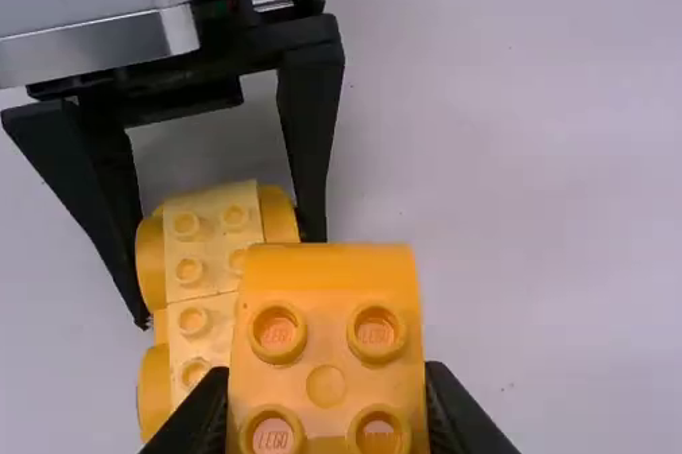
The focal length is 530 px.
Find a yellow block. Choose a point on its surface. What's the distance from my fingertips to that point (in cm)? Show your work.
Where the fingertips would meet: pixel (334, 395), depth ≈ 9.5 cm
Yellow block: pixel (326, 425), depth ≈ 8.0 cm
Ahead = object depth − fingertip depth = 8.0 − 9.5 = -1.5 cm
Right of the fingertips ≈ -0.1 cm
Down from the fingertips ≈ -0.1 cm
Straight-line distance = √(ahead² + right² + down²) = √((-1.5)² + (-0.1)² + (-0.1)²) = 1.5 cm
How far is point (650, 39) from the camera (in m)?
0.265
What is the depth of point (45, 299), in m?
0.202
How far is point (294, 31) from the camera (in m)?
0.162
